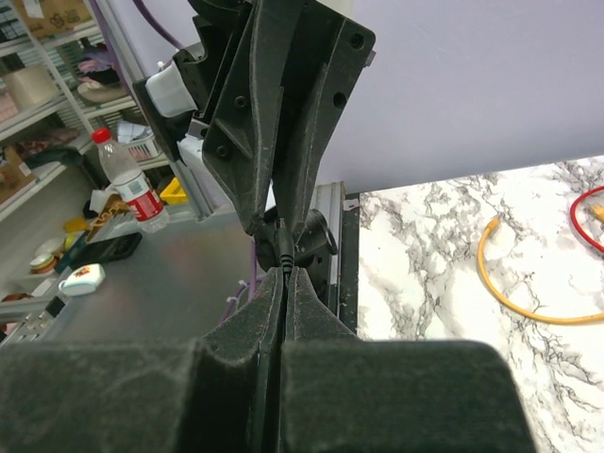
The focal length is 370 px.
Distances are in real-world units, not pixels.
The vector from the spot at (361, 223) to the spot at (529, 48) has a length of 0.376 m.
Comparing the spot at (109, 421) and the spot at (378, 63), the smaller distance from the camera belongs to the spot at (109, 421).
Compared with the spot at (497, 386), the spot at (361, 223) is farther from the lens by 0.600 m.
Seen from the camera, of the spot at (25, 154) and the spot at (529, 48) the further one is the spot at (25, 154).
